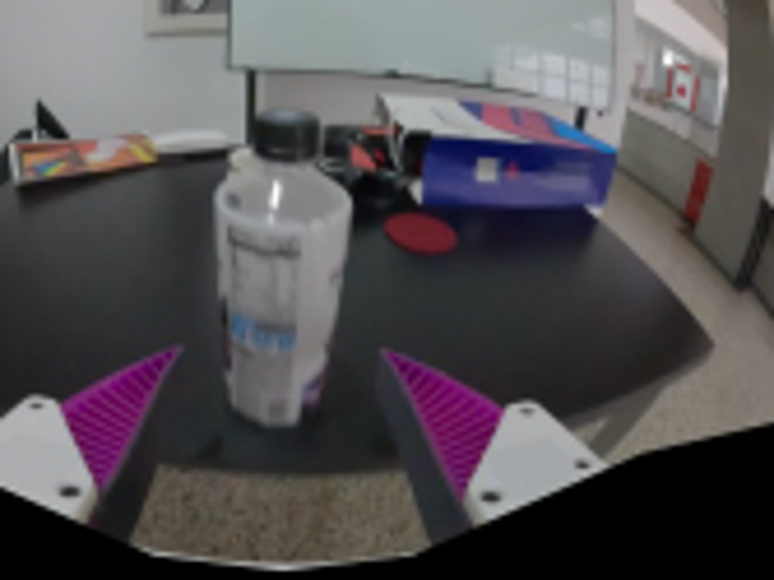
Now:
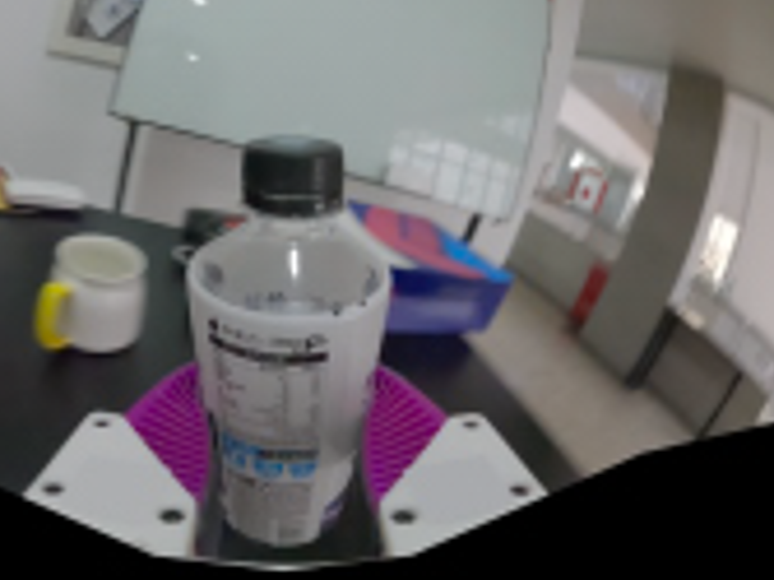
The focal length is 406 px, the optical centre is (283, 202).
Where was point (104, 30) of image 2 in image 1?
[197, 2]
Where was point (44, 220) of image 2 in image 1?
[189, 164]
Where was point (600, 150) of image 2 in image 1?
[685, 46]
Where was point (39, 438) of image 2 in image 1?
hidden
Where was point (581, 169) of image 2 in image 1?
[673, 66]
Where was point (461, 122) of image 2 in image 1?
[547, 21]
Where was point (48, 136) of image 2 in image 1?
[167, 110]
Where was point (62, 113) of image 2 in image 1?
[176, 86]
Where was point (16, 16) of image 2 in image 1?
[105, 11]
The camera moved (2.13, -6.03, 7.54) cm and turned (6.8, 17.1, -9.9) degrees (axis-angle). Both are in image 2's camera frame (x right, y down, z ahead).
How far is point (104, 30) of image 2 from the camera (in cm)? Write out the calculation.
Same point in image 1: (197, 2)
Lens distortion: too large to triangulate
Depth by eye ≈ 114.7 cm
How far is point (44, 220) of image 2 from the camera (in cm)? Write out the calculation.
Same point in image 1: (189, 164)
Lens distortion: too large to triangulate
Depth by eye ≈ 52.9 cm
